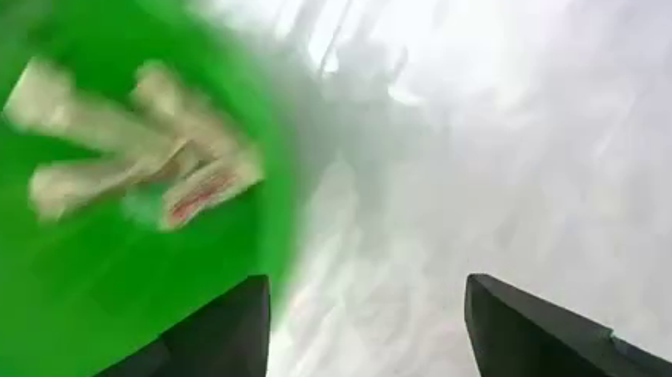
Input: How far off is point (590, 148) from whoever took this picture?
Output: I'd say 27.4 cm.
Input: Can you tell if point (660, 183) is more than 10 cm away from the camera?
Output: yep
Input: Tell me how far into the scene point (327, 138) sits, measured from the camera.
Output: About 27.9 cm.
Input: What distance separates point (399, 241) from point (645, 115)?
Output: They're about 14.7 cm apart.
